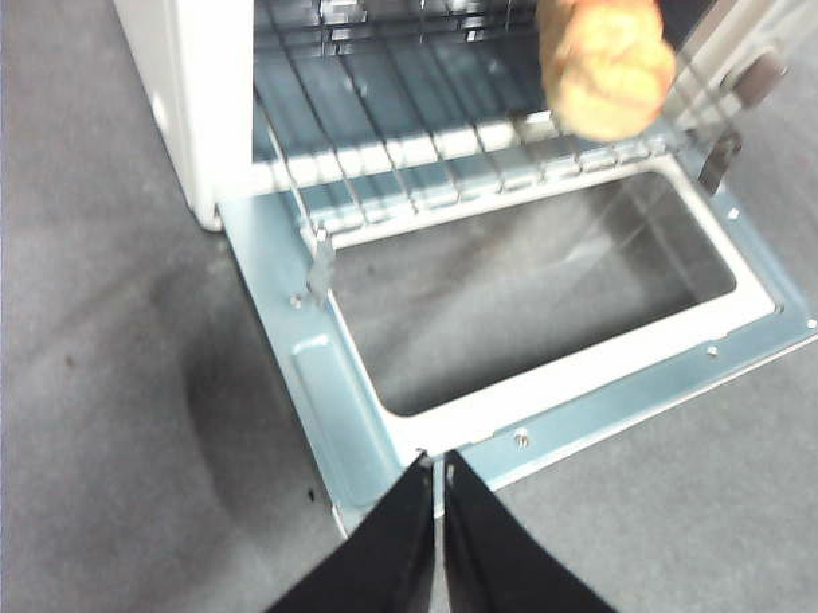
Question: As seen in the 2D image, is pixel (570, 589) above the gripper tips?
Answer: no

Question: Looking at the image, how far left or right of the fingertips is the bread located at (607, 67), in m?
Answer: right: 0.081 meters

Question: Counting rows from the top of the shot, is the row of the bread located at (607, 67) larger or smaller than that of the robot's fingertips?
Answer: smaller

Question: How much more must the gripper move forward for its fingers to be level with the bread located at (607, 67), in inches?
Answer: roughly 8.1 inches

